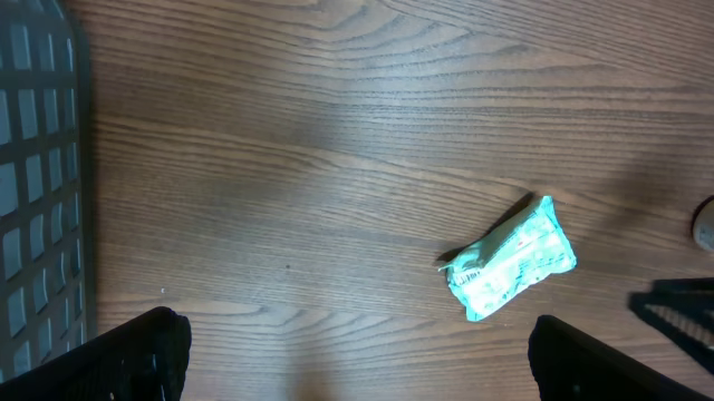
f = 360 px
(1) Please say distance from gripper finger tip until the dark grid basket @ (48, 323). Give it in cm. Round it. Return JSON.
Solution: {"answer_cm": 25}
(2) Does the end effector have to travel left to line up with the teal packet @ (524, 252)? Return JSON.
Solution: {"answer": false}
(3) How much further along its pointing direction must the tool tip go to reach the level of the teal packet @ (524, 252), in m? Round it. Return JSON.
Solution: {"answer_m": 0.22}
